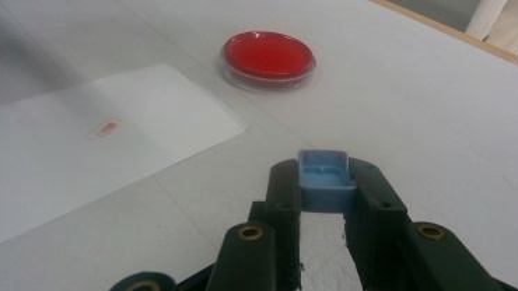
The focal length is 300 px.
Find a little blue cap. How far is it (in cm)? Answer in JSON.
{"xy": [322, 182], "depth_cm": 8.4}
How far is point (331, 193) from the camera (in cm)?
8.2
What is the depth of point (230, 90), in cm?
23.5
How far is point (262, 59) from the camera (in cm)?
25.0
